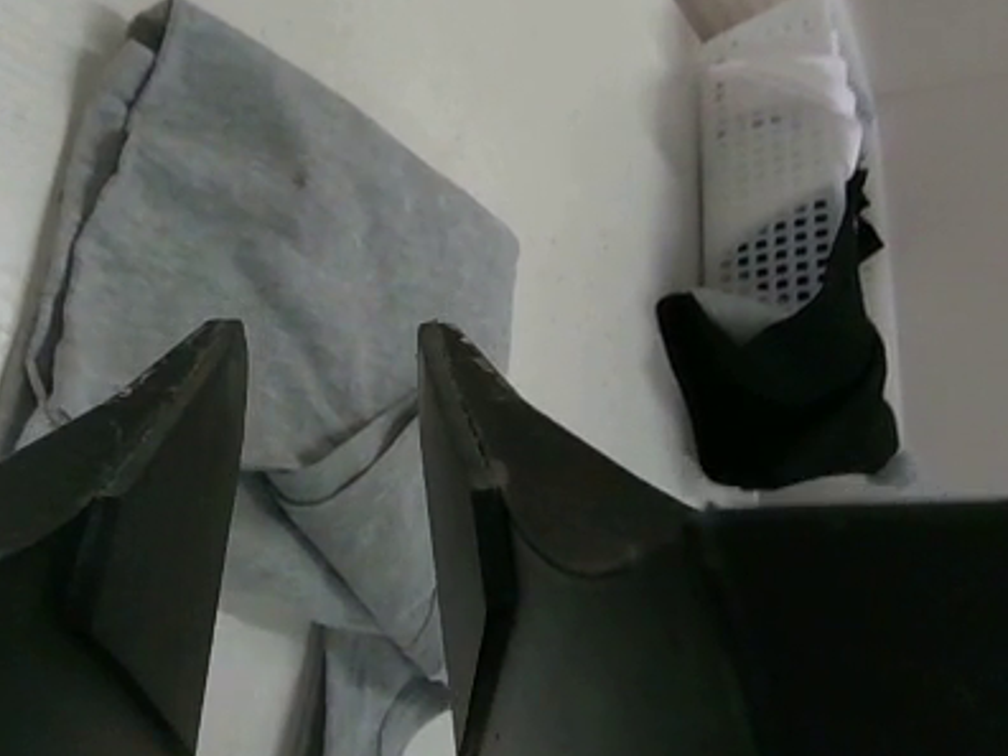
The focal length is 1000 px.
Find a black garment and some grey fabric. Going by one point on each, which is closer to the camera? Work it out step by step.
Black garment: at (787, 406), depth ≈ 59.8 cm
Grey fabric: at (227, 189), depth ≈ 28.3 cm
Compare the depths: 28.3 < 59.8
Closer to the camera: grey fabric
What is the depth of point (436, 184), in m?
0.36
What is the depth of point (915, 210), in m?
0.87
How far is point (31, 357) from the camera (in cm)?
24.1
